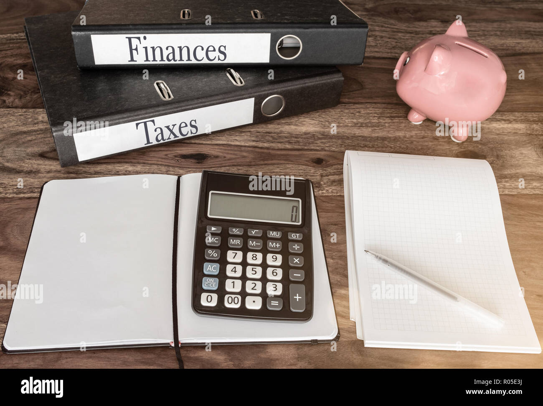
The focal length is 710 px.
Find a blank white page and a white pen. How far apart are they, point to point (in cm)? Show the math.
Blank white page: at (97, 264), depth ≈ 63.9 cm
White pen: at (441, 291), depth ≈ 64.1 cm
Gap across the image ≈ 30.9 cm
Depth gap = 64.1 - 63.9 = 0.2 cm
Straight-line distance = sqrt(gap across the image^2 + depth gap^2) = sqrt(30.9^2 + 0.2^2) = 30.9 cm
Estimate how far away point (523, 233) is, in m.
0.707
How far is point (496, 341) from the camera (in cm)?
62.3
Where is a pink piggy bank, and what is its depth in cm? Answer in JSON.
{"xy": [450, 81], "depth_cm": 72.5}
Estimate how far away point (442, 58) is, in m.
0.709
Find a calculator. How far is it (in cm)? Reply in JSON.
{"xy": [253, 248], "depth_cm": 64.8}
